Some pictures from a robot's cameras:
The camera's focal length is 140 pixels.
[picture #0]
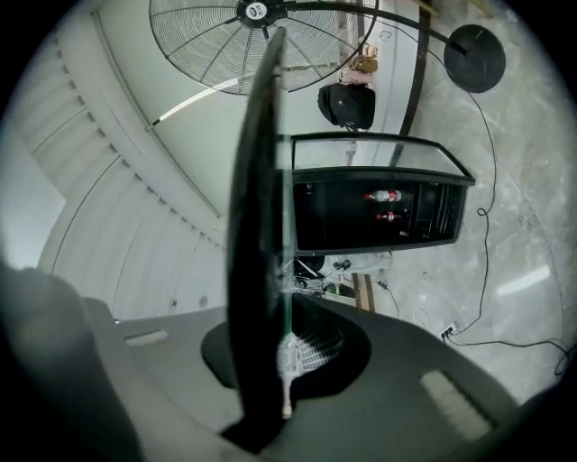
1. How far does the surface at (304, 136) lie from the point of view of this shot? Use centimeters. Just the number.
67.1
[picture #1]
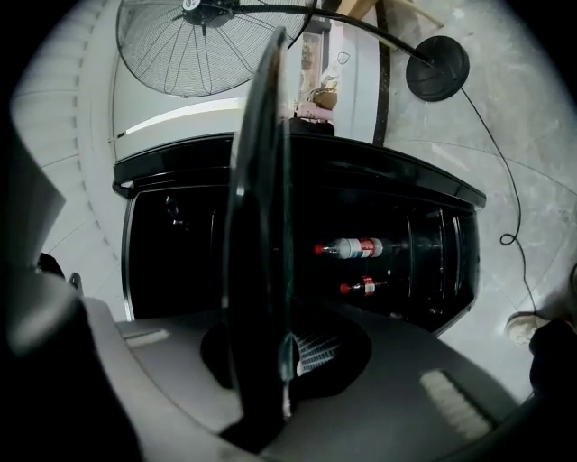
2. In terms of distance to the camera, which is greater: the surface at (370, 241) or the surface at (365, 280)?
surface at (370, 241)
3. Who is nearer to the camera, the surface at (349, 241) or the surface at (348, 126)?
surface at (349, 241)
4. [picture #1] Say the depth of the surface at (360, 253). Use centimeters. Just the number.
39.3
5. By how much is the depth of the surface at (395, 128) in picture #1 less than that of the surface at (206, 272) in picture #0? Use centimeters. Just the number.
159.9
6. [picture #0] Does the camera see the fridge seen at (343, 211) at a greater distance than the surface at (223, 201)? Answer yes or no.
No
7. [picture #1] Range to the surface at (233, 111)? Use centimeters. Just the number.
80.8
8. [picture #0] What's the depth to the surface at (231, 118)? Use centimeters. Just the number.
101.9
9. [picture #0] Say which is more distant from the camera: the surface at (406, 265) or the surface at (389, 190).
surface at (406, 265)
